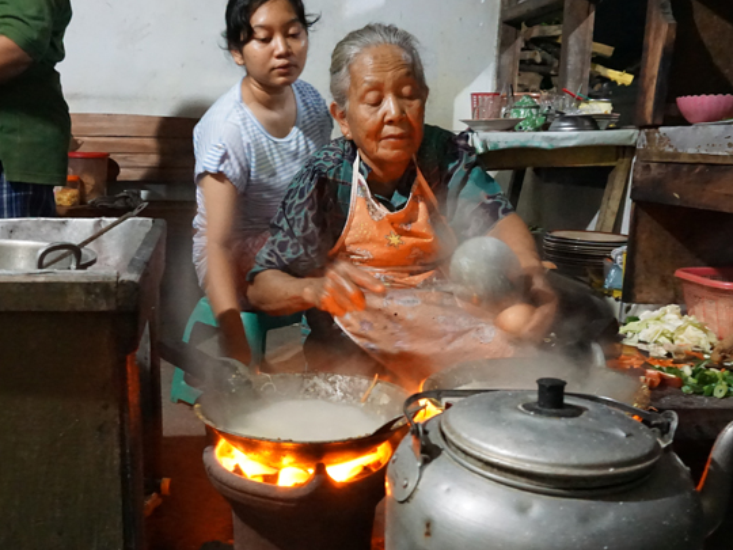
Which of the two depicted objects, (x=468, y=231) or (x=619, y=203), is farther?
(x=619, y=203)

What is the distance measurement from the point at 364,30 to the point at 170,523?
1968mm

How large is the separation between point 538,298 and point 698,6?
1476mm

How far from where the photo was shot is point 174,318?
16.9 ft

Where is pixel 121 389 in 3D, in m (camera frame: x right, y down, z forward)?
(-0.55, 0.26, 1.44)

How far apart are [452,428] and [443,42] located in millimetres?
5193

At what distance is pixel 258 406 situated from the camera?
6.56 feet

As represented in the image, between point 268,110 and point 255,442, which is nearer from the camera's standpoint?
point 255,442

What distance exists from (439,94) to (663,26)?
3.48 m

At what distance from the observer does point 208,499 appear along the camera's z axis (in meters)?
2.66

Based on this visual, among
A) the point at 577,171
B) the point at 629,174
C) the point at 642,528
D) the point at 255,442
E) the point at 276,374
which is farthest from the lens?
the point at 577,171

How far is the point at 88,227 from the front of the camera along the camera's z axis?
7.52 ft

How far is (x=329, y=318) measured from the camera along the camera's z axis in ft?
8.30

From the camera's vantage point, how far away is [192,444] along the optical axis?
126 inches

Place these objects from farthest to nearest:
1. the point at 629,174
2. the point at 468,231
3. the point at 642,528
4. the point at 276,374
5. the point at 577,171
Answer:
the point at 577,171 → the point at 629,174 → the point at 468,231 → the point at 276,374 → the point at 642,528

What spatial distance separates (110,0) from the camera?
5161mm

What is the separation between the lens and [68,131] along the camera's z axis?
295 cm

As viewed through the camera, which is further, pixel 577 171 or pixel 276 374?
pixel 577 171

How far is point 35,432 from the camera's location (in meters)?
1.42

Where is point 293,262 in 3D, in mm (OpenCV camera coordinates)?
(-268, -45, 2396)

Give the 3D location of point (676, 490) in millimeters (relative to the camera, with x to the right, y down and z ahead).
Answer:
(580, 407, 1295)

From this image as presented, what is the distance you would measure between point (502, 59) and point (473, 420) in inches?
204

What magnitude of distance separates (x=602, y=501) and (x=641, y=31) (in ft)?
18.6
